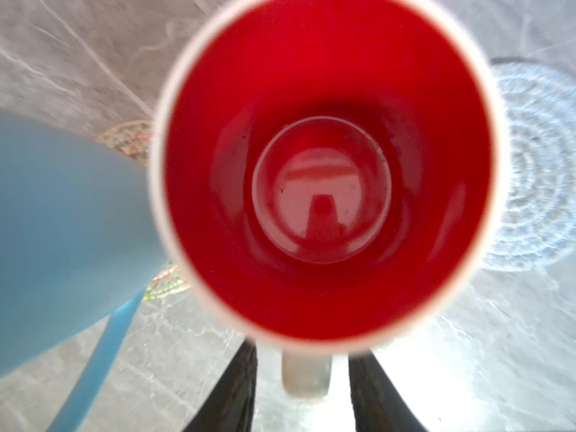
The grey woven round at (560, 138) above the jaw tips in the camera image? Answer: Yes.
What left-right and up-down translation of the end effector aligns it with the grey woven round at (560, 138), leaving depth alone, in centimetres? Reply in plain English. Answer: Approximately 14.3 cm to the right and 6.2 cm up.
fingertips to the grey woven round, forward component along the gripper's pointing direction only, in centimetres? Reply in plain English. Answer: That'd be 7.2 cm.
